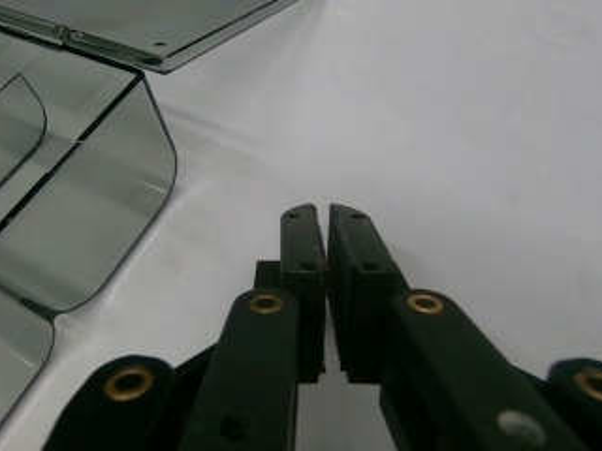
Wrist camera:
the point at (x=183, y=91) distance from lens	16.2 cm
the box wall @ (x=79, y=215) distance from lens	13.5 cm
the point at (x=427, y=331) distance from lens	6.3 cm
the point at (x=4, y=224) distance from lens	13.3 cm
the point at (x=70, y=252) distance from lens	12.8 cm
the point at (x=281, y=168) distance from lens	14.3 cm
